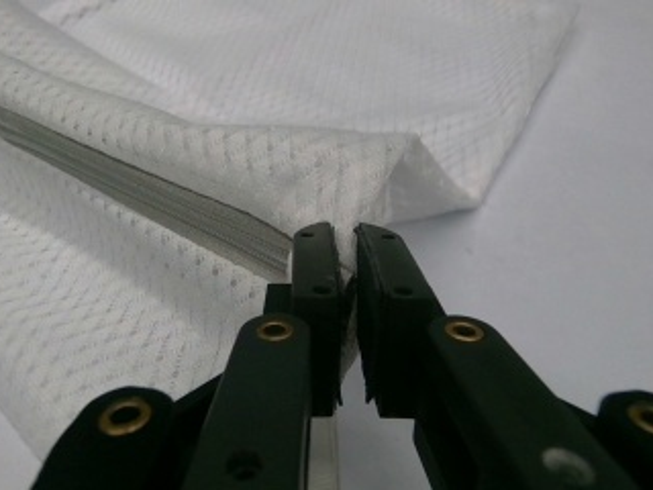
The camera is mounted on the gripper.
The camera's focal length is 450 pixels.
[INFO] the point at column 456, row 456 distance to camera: 6.2 centimeters
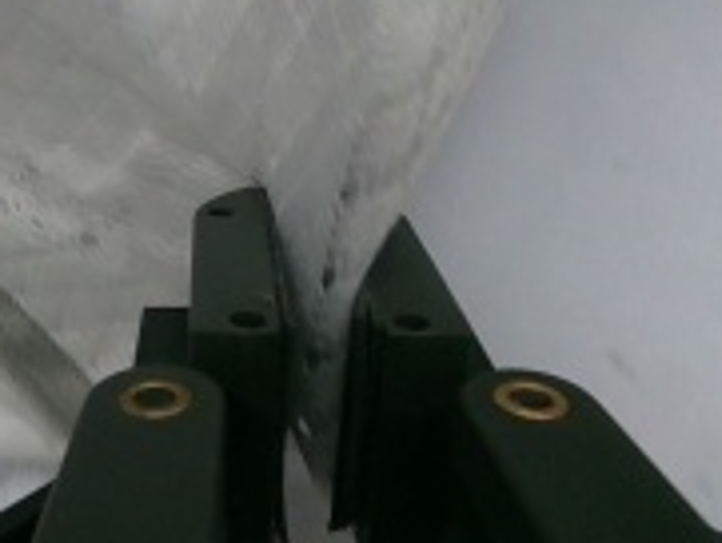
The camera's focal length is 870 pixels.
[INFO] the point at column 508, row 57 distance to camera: 16.9 centimeters
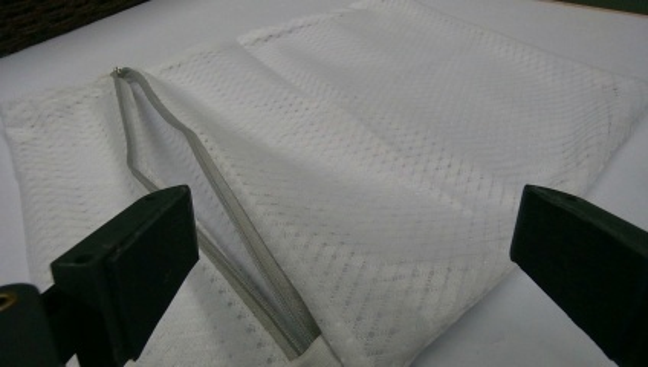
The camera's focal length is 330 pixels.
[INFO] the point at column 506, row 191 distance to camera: 18.1 centimeters
